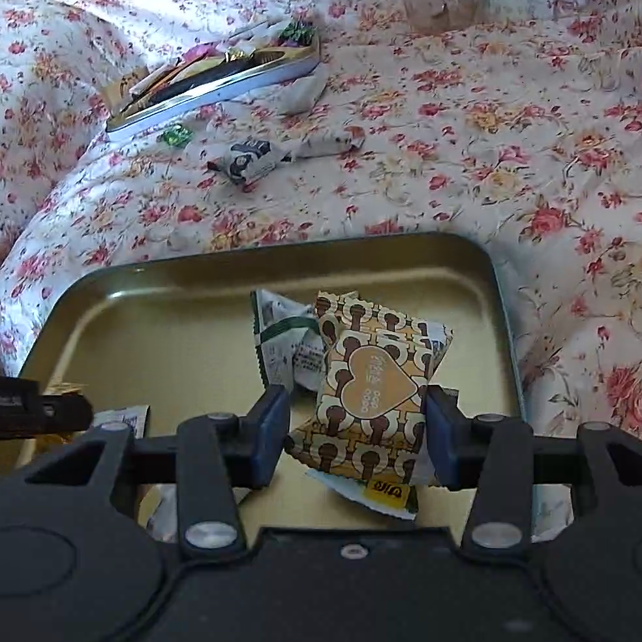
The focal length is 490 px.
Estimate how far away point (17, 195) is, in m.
0.508
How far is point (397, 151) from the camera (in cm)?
38.1
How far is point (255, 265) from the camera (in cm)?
32.3
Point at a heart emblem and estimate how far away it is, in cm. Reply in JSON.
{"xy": [378, 385], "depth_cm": 13.8}
